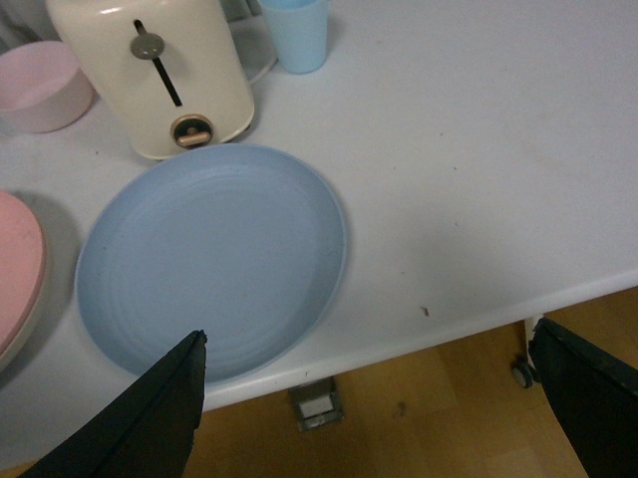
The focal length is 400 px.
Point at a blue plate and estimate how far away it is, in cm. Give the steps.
Location: (222, 243)
Edge pixels: (114, 361), (308, 167)
Span in the image = √((308 − 114)² + (361 − 167)²) = 274 px
Physical span ≈ 22.1 cm
Distance from the camera = focal length × physical span / span in the image = 400 × 22.1 / 274 = 32.3 cm
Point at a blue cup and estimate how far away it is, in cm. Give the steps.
Location: (297, 22)
Edge pixels: (271, 36), (326, 36)
Span in the image = 326 − 271 = 55 px
Physical span ≈ 6.2 cm
Distance from the camera = focal length × physical span / span in the image = 400 × 6.2 / 55 = 45.1 cm
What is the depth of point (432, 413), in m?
1.109
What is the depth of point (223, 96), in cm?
36.7
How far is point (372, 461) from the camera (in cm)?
105.2
